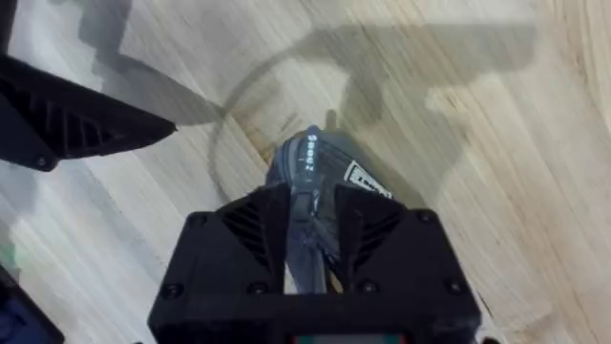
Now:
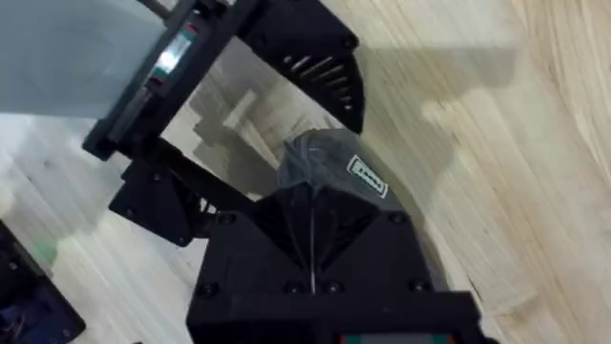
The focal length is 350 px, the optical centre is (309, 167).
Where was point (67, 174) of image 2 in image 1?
[35, 178]
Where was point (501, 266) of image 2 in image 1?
[514, 280]
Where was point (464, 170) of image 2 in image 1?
[475, 175]
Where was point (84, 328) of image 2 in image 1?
[63, 341]
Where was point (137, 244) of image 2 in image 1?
[115, 253]
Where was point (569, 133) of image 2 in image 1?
[597, 134]
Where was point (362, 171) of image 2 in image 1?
[361, 180]
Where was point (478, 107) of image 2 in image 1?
[493, 104]
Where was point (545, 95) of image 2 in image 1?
[571, 90]
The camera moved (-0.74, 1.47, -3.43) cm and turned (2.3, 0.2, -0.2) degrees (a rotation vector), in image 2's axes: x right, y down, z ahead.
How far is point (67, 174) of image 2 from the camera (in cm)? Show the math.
In image 1: (35, 178)
Lens distortion: small
Without the rotation = (35, 178) rotated by (-2.3, -0.2, 0.2) degrees = (32, 191)
Parallax in x = 32 - 67 = -35 px
Pixels from centre = 32 - 309 = -277 px
Depth = (focal length * move right - pixels from centre * move ahead) / parallax = (350 * (-0.74) - (-277) * (-3.43)) / (-35) = (-259 - 950.11) / (-35) = -1209.11 / (-35) = 34.5 cm
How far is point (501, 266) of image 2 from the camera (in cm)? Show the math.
In image 1: (514, 280)
Lens distortion: small
Without the rotation = (514, 280) rotated by (-2.3, -0.2, 0.2) degrees = (515, 296)
Parallax in y = 296 - 266 = 30 px
Pixels from centre = 296 - 167 = 129 px
Depth = (focal length * move down - pixels from centre * move ahead) / parallax = (350 * 1.47 - 129 * (-3.43)) / 30 = (514.5 - (-442.47)) / 30 = 956.97 / 30 = 31.9 cm
